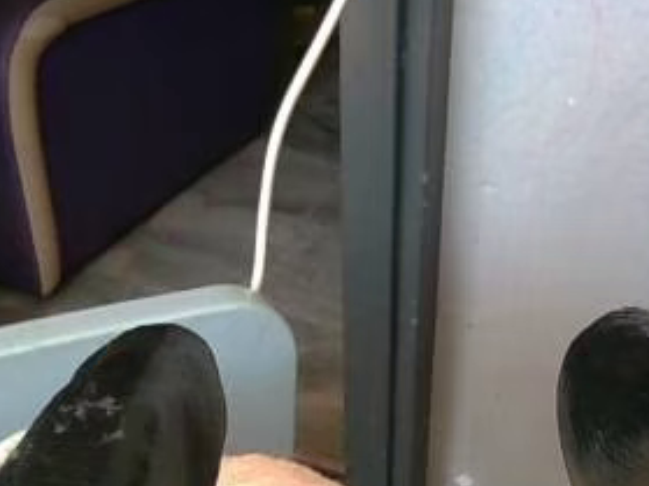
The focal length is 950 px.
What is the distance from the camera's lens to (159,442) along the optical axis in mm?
75

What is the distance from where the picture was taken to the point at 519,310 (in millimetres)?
873

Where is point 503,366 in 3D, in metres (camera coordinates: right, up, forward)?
(0.173, -0.120, 0.903)

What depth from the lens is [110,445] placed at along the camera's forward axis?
2.76 inches

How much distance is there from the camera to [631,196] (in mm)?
792

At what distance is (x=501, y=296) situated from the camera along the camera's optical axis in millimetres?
873

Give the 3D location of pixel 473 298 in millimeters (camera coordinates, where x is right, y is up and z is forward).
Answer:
(140, -53, 883)

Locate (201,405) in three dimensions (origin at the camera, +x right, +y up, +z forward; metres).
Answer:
(-0.013, -0.017, 0.095)

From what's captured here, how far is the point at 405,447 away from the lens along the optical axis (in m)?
0.935

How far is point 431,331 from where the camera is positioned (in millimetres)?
894

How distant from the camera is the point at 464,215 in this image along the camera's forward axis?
0.851 m

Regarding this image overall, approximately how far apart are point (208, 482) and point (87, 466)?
3.4 cm

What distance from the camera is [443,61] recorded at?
0.766 metres
